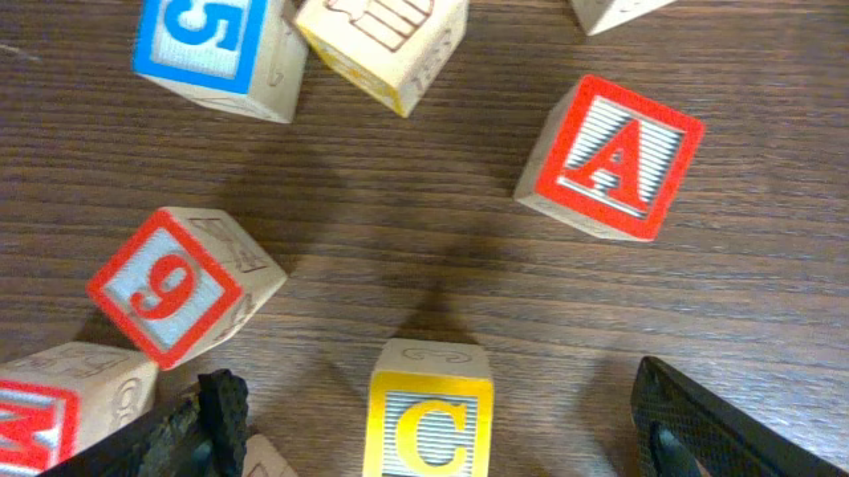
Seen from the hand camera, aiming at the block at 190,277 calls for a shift up.
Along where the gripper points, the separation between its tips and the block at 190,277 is 2 centimetres.
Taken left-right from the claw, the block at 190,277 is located 6 centimetres left.
